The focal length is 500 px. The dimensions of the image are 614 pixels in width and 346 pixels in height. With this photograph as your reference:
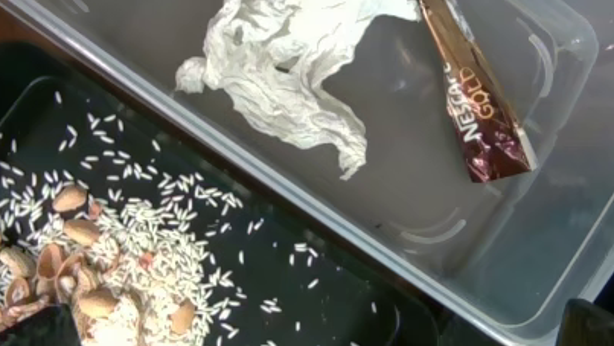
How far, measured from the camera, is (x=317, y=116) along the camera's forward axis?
261mm

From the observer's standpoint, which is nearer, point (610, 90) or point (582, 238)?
point (582, 238)

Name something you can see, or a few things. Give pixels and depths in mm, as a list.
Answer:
- crumpled white tissue (284, 48): 248 mm
- gold-brown wrapper (451, 31): 267 mm

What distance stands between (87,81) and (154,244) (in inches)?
3.85

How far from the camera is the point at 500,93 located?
0.267 m

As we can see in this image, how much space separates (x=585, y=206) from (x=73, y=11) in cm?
28.3

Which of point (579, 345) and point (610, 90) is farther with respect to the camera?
point (610, 90)

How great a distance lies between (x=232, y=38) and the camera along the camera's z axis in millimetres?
242

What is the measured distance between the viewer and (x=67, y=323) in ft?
0.311

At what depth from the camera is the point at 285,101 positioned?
257 millimetres

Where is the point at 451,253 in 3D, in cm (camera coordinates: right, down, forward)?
(8.5, 4.7, 28.9)

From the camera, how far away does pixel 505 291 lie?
22.9 centimetres

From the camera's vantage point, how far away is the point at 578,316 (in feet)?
0.289

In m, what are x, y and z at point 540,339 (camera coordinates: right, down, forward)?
(0.089, 0.063, 0.187)

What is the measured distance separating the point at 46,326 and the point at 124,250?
0.196 m

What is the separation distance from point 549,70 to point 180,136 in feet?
0.737

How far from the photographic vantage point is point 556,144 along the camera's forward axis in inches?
11.46

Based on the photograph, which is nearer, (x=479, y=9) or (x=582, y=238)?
(x=582, y=238)
